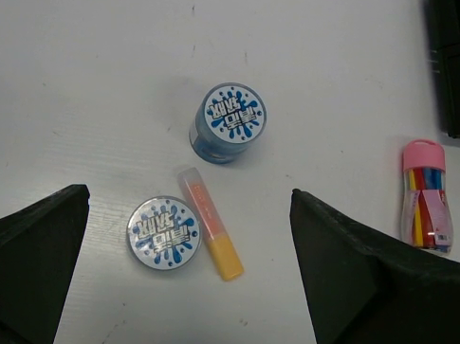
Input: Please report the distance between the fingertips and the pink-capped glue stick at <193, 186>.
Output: 23.1 centimetres away.
